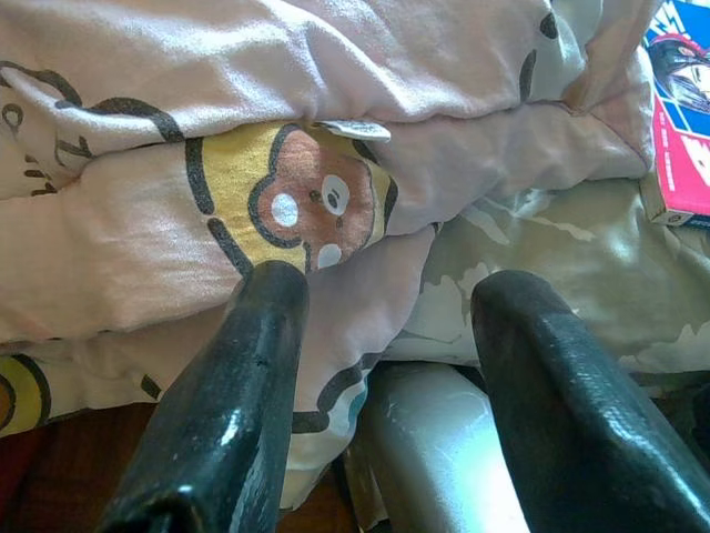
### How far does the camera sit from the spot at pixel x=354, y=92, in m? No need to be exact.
About 0.15 metres.

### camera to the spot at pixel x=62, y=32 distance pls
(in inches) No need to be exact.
About 5 inches.

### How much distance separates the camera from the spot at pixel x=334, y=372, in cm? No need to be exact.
About 20 centimetres.

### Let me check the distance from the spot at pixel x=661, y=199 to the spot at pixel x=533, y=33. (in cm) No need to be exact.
About 13 centimetres.

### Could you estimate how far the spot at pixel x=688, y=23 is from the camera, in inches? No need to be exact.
About 11 inches.

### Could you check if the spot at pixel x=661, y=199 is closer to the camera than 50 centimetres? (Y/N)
Y.

